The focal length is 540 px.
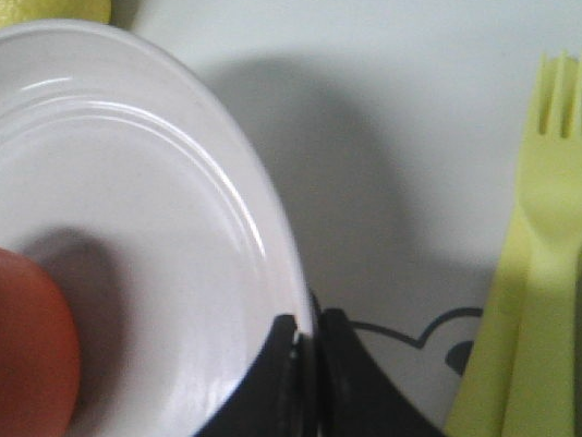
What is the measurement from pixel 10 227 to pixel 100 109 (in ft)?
0.170

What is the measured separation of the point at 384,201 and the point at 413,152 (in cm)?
2.0

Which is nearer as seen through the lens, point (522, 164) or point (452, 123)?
point (522, 164)

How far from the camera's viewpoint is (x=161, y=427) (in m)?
0.155

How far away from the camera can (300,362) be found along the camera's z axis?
0.318ft

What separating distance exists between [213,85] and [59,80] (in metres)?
0.087

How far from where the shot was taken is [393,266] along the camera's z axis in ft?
0.596

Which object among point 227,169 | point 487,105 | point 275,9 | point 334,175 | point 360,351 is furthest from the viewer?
point 275,9

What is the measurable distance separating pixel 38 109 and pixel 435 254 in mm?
136

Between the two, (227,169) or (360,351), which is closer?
(360,351)

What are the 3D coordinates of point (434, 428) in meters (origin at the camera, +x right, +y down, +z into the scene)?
(0.019, 0.028, 0.071)

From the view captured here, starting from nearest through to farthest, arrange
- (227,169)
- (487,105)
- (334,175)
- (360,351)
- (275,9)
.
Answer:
1. (360,351)
2. (227,169)
3. (487,105)
4. (334,175)
5. (275,9)

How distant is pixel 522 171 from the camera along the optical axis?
161 mm

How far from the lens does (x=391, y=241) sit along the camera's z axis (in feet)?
0.605

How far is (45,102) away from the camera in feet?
0.567

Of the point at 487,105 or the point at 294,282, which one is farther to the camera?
the point at 487,105

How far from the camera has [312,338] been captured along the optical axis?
10.3cm

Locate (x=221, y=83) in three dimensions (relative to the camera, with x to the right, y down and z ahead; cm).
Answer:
(-3.1, -6.1, 24.2)

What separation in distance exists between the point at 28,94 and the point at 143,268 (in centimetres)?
6.8

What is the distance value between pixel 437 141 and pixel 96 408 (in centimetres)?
13.8

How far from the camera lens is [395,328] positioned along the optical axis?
0.578 ft

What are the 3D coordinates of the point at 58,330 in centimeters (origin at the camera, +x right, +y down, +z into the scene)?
(-6.4, 3.1, 15.1)

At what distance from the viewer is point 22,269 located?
0.498 feet
